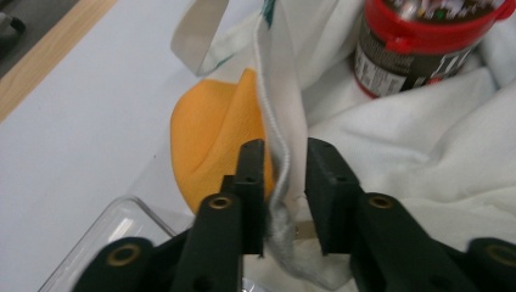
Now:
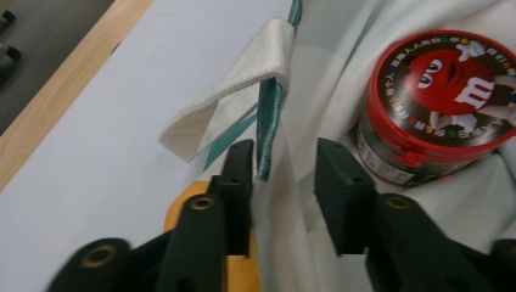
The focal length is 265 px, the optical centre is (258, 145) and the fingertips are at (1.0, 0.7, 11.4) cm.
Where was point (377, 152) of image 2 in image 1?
[372, 57]
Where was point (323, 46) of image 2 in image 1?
out of view
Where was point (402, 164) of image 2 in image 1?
[394, 62]
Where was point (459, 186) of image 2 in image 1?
[445, 90]
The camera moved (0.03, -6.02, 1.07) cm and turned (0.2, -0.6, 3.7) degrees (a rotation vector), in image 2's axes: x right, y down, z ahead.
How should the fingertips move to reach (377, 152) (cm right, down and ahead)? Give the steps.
Same point in image 1: (372, 57)
Lens distortion: small
With the camera's turn undone = (372, 57) rotated by (-0.2, 0.6, -3.7) degrees = (369, 50)
Disparity in y = 50 - 152 = -102 px
Pixels from centre = 50 - 145 = -95 px
Depth = (focal length × move down - pixels from centre × move ahead) / disparity = (265 × (-6.02) - (-95) × 1.07) / (-102) = (-1595.3 - (-101.65)) / (-102) = -1493.65 / (-102) = 14.6 cm
Right of the camera = (x - centre x) × depth / focal length = (377 - 258) × 14.6 / 265 = 6.6 cm
Down from the camera = (y - centre y) × depth / focal length = (152 - 145) × 14.6 / 265 = 0.4 cm
From the fingertips = (right, down, depth) - fingertips = (6.6, 0.4, 14.6) - (1.0, 0.7, 11.4) = (5.6, -0.3, 3.2) cm
Is that point where the fingertips would close? no
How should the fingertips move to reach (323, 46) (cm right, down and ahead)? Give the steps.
Same point in image 1: out of view, so can't triangulate
Estimated depth ≈ 16.4 cm
Right of the camera = (x - centre x) × depth / focal length = (323 - 258) × 16.4 / 265 = 4.0 cm
Down from the camera = (y - centre y) × depth / focal length = (46 - 145) × 16.4 / 265 = -6.1 cm
From the fingertips = (right, down, depth) - fingertips = (4.0, -6.1, 16.4) - (1.0, 0.7, 11.4) = (3.0, -6.8, 5.0) cm
Is that point where the fingertips would close? no
